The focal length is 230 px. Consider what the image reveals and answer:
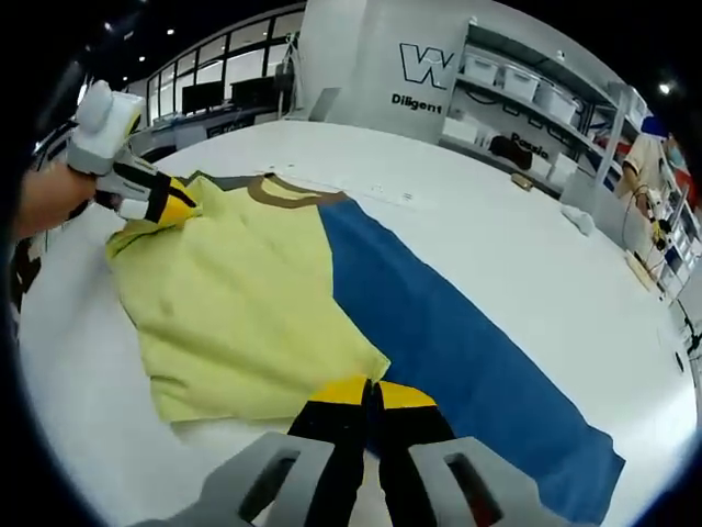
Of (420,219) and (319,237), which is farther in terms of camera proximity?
(420,219)

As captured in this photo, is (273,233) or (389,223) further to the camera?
(389,223)

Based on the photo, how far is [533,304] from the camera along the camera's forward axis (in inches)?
7.46

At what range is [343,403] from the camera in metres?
0.083

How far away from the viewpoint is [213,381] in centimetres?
9.5

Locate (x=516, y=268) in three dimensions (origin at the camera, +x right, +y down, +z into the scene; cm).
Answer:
(17.7, -0.8, 22.9)

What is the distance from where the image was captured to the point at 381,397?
94mm

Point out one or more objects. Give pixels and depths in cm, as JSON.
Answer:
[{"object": "blue template", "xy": [461, 350], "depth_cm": 14.4}, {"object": "white table", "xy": [494, 251], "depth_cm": 24.5}]

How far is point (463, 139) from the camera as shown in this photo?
1.455 meters

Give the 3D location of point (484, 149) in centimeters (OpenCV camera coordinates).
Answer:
(92.3, -96.7, 142.2)

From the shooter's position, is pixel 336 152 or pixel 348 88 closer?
pixel 336 152

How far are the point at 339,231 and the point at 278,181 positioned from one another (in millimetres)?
153

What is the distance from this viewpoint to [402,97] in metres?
1.821

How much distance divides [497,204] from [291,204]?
0.366m

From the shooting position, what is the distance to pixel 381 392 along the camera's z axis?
9.7 cm

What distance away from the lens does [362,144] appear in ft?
1.745

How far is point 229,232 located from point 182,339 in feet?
0.363

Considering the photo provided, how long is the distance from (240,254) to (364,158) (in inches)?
13.99
